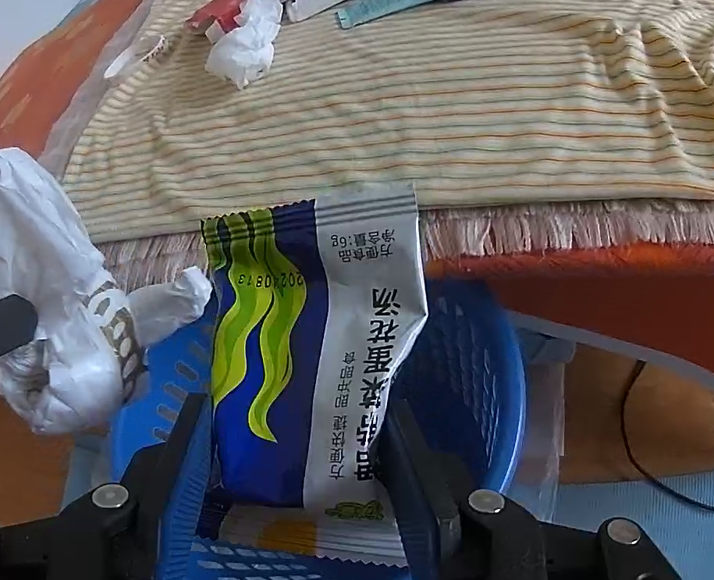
Q: Camera-to-point at (407, 171) range?
A: 23.1 centimeters.
Q: Is the distance from the camera to the yellow striped cloth located at (445, 114) smaller than the distance from the camera to the point at (623, 386)?
A: Yes.
Q: What's the camera's distance to the point at (195, 150)?
A: 29.0 centimeters.
Q: Could you tell me how far apart the yellow striped cloth located at (445, 114) and the point at (623, 386) really are?
A: 35.2 centimeters.
Q: Estimate how far the point at (195, 150) lies from the point at (407, 171) in the physical scene.
A: 14.6 centimeters.
Q: Report the depth value at the point at (201, 58).
A: 35.9 centimeters.
Q: Work out how far the point at (12, 553) is from the camera's viewpoint.
A: 5.7 centimeters.
